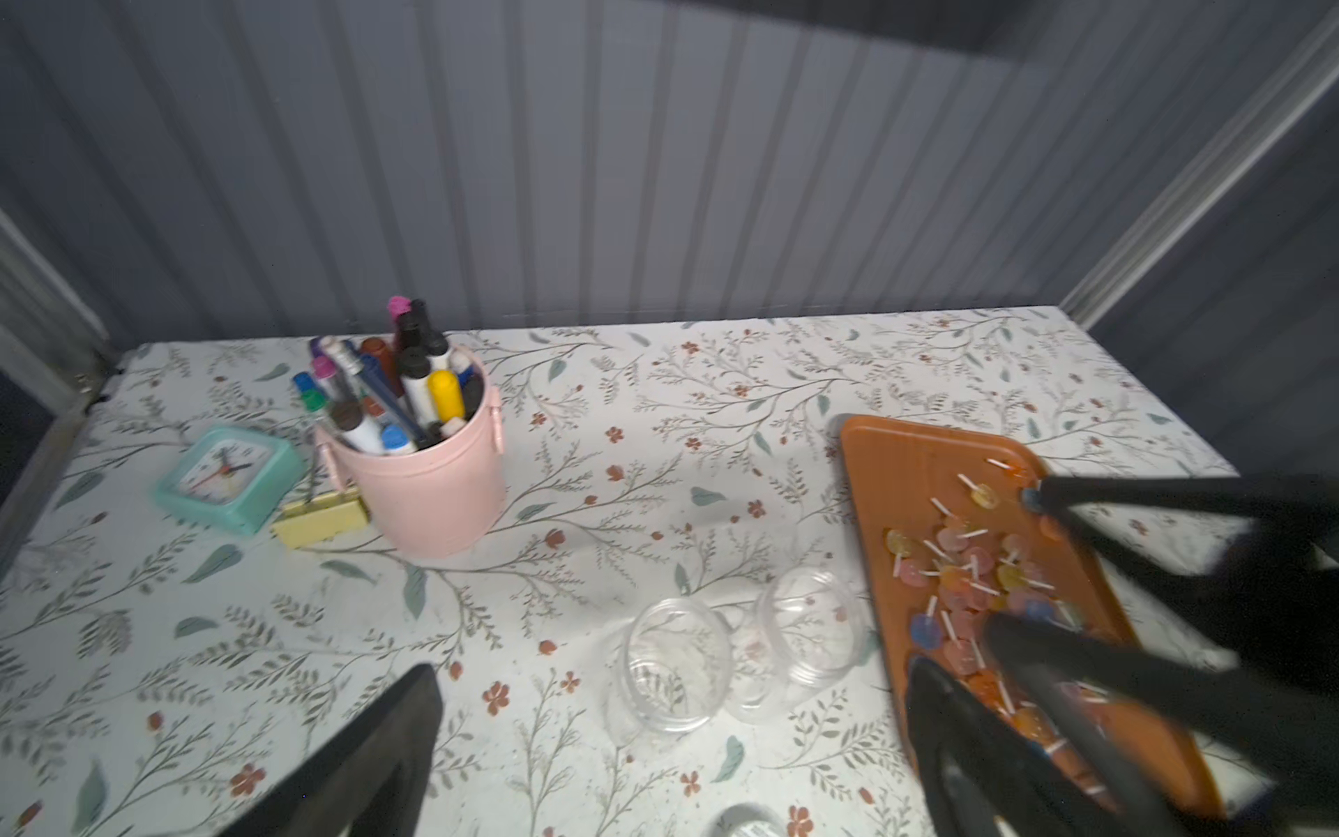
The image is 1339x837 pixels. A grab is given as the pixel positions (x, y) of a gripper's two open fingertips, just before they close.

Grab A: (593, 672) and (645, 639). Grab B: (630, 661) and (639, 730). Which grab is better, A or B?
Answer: A

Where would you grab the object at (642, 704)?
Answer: [[607, 711], [659, 679]]

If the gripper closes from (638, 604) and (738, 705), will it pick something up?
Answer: Yes

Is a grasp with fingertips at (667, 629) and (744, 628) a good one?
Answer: No

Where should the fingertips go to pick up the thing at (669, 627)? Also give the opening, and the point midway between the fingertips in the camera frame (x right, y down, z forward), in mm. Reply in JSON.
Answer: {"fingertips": [[688, 644], [716, 608]], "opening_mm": 32, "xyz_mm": [23, 137, 327]}

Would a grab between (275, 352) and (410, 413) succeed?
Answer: Yes

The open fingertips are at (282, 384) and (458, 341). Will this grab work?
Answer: Yes

